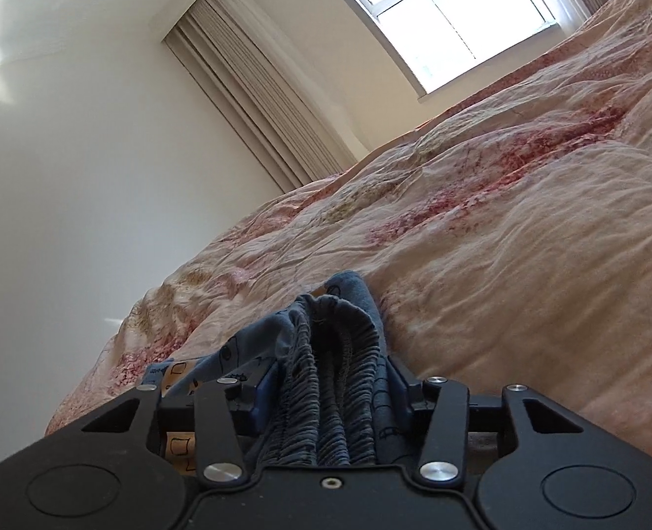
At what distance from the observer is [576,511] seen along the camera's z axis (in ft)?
0.122

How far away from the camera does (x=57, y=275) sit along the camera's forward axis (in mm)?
1341

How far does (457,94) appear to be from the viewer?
2.360 meters

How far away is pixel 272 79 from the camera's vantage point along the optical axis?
257.7 cm

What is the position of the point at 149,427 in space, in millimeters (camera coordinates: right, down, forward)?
(-38, 35, 68)

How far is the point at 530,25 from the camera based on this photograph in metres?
2.350

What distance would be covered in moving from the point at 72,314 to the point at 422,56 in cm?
301.8

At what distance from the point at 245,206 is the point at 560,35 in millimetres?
2675

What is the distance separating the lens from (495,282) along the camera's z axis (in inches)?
5.71

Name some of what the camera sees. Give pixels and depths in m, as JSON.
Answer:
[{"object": "pants", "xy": [327, 322], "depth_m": 0.154}]

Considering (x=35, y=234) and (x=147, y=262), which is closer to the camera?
(x=35, y=234)

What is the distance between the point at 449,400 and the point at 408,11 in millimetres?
3467

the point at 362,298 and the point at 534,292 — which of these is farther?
the point at 362,298

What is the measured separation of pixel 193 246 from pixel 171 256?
18.2 cm

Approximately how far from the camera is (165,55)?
2552 millimetres

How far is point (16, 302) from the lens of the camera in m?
1.126

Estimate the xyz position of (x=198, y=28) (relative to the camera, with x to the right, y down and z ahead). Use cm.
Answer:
(-107.0, -198.1, 249.6)

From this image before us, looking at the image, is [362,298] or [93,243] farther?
[93,243]
